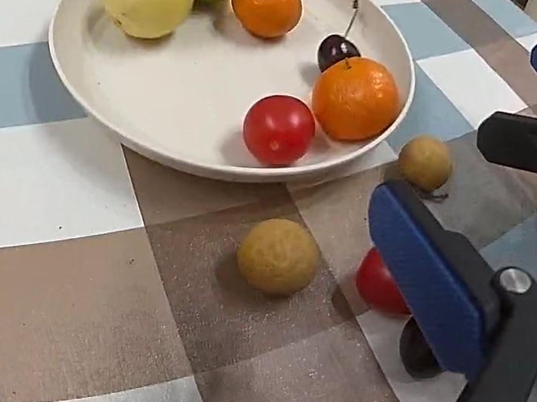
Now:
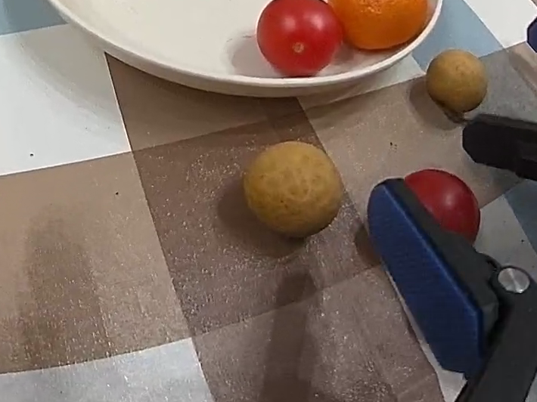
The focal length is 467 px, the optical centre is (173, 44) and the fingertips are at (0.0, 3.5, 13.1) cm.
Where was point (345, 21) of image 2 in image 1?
[324, 117]
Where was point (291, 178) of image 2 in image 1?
[274, 248]
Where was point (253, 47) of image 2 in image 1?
[240, 142]
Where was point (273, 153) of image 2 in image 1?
[261, 228]
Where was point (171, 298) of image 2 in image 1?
[177, 344]
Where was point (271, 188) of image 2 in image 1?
[259, 256]
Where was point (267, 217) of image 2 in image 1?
[255, 279]
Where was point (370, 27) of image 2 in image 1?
[346, 122]
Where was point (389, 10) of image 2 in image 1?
[362, 107]
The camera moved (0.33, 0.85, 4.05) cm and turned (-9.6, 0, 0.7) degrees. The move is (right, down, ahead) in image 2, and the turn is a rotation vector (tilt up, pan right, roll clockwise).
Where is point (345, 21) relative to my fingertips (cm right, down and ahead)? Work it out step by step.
Match in image 1: (324, 117)
Lens distortion: small
Without the rotation = (324, 117) rotated by (9.6, 0, -0.7) degrees = (323, 36)
Disparity in x = 323 − 345 = -22 px
Pixels from centre = 323 − 173 = 150 px
Depth = (focal length × move right − pixels from centre × move ahead) / disparity = (467 × 0.33 − 150 × 4.05) / (-22) = (154.11 − 607.5) / (-22) = -453.39 / (-22) = 20.6 cm
Right of the camera ≈ 8.0 cm
Down from the camera ≈ -1.1 cm
Offset = (right, down, depth) − fingertips = (8.0, -1.1, 20.6) − (0.0, 3.5, 13.1) = (8.0, -4.6, 7.5) cm
Between the fingers? no
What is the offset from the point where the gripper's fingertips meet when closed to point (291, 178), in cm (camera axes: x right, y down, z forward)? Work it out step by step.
Match in image 1: (274, 248)
Lens distortion: too large to triangulate
Depth ≈ 14.8 cm
Right of the camera ≈ 3.9 cm
Down from the camera ≈ 4.5 cm
Offset = (right, down, depth) − fingertips = (3.9, 4.5, 14.8) − (0.0, 3.5, 13.1) = (3.9, 1.0, 1.7) cm
Between the fingers? maybe
